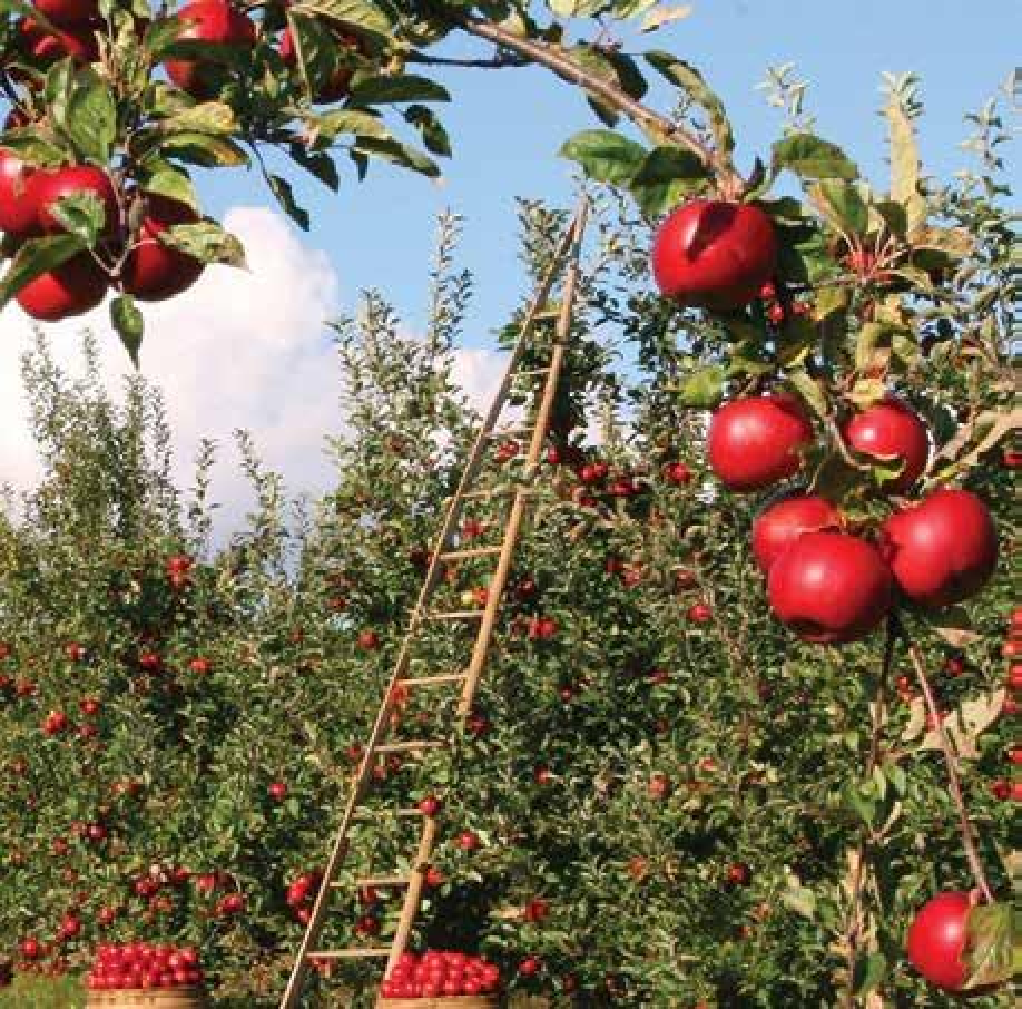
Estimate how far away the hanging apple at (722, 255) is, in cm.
183.6
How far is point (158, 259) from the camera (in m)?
1.822
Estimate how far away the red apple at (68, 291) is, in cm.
183.7
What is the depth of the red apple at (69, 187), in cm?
179.2
